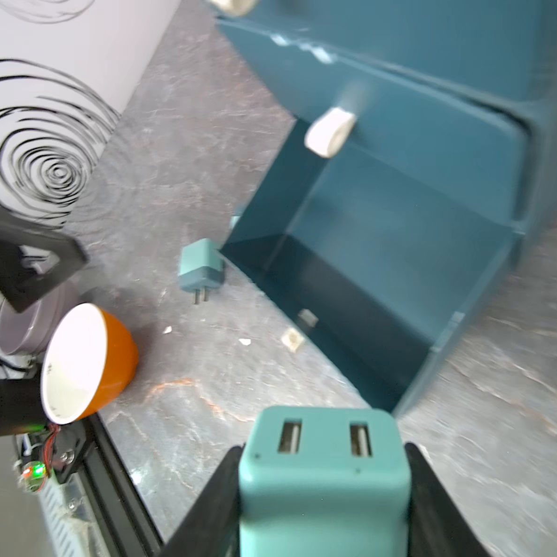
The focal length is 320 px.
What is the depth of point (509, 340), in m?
0.206
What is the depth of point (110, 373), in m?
0.324
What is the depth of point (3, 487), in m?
0.446
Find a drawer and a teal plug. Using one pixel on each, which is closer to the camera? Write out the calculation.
Drawer: at (450, 144), depth ~ 12.1 cm
Teal plug: at (325, 475), depth ~ 7.3 cm
Depths: 7.3 < 12.1
Answer: teal plug
